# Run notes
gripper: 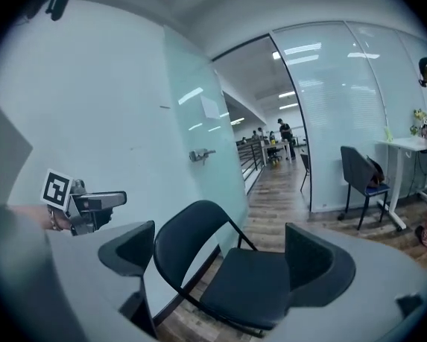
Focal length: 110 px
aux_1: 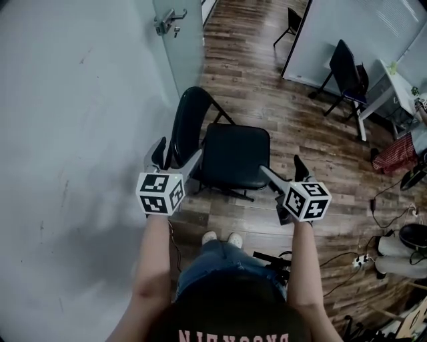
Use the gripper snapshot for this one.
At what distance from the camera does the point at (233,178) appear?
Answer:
Roughly 1.288 m.
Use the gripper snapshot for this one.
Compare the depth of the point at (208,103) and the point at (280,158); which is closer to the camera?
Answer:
The point at (208,103).
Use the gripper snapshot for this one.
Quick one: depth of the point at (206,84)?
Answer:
Roughly 1.107 m.
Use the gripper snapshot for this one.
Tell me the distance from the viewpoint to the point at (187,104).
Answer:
Roughly 0.841 m.
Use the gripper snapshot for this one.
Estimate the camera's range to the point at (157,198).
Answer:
Roughly 0.642 m.
